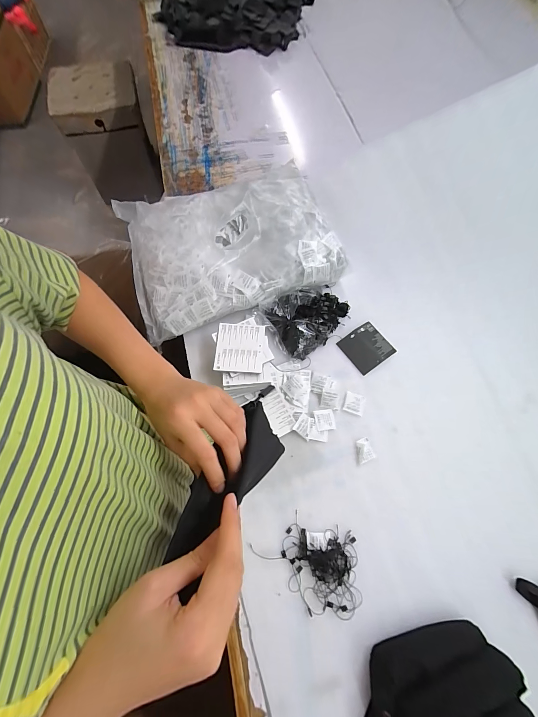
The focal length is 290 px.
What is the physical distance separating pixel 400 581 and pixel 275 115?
1.373 metres

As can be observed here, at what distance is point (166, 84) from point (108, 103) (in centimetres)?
70.3

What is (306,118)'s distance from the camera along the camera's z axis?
3.464 ft

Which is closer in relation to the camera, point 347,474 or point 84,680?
point 84,680

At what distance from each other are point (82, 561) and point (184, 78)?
1397 mm

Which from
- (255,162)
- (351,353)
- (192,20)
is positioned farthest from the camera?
(192,20)

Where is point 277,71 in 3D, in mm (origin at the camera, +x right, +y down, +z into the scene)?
(32, -1112, 1143)

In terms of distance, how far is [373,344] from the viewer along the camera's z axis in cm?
63.0

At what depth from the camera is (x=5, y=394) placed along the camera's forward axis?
0.170 m

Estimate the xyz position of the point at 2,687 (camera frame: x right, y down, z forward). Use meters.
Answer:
(-0.135, 0.166, 0.149)

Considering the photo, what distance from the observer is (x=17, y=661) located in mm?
157

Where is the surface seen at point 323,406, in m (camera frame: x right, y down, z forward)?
(0.107, 0.096, 0.582)

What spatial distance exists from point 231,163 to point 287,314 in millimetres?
564

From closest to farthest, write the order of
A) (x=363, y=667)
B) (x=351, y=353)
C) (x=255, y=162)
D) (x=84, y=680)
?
(x=84, y=680) < (x=363, y=667) < (x=351, y=353) < (x=255, y=162)

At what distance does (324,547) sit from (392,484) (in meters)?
0.166

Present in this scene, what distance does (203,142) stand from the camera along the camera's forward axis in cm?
89.9

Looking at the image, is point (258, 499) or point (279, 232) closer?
point (258, 499)

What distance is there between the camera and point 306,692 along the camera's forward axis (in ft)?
1.385

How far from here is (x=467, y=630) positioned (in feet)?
1.433

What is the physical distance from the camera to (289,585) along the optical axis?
0.470 metres

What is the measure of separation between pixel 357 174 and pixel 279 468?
812mm

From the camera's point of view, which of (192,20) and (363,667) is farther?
(192,20)

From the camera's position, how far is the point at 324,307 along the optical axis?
62.5cm
